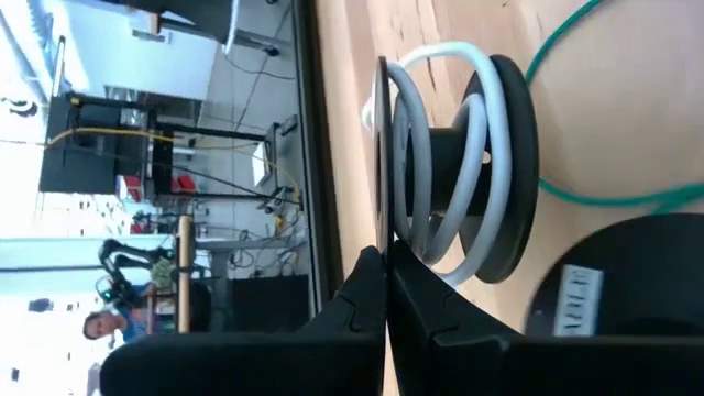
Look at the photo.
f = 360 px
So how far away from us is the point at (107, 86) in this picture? 4899 millimeters
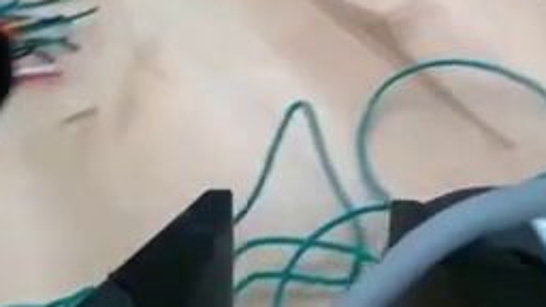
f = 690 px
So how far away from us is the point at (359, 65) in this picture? 317 millimeters
